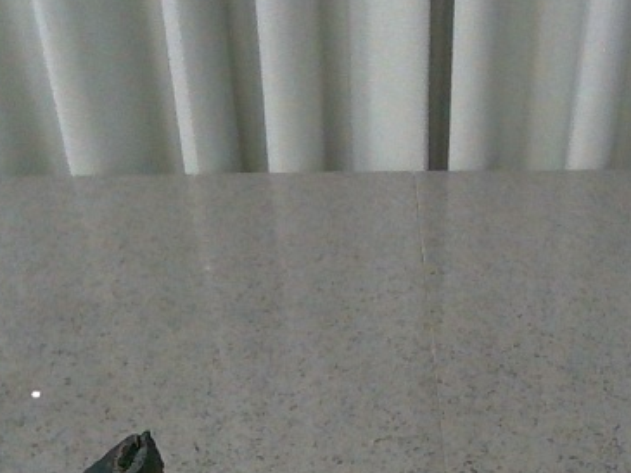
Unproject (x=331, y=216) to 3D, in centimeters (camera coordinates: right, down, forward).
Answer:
(1.4, -1.6, 57.9)

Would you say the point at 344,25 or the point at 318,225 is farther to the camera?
the point at 344,25

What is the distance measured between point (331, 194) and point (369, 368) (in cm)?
26.5

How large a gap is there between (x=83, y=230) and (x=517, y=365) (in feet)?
1.209

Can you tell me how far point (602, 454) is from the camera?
311 mm

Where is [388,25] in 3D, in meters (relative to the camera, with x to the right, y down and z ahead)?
(0.065, -0.186, 0.621)

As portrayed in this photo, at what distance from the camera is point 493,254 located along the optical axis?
49.9 centimetres

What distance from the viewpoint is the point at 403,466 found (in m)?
0.313

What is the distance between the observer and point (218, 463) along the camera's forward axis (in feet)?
1.063

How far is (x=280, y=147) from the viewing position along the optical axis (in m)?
0.681

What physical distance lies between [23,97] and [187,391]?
1.516 ft

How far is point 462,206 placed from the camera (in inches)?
23.09

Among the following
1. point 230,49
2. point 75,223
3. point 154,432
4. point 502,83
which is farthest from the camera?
point 230,49

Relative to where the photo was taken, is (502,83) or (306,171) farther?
(306,171)

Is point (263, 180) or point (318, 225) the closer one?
point (318, 225)

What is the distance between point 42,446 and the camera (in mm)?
343

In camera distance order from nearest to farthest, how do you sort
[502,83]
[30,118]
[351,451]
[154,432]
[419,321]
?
[351,451]
[154,432]
[419,321]
[502,83]
[30,118]

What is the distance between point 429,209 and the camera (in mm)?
582

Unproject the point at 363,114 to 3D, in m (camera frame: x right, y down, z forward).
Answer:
(0.047, -0.115, 0.668)

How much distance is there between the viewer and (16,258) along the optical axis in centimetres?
53.5

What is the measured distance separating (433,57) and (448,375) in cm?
35.9

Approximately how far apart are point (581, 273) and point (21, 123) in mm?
565

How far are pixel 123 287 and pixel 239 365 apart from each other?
0.435 feet
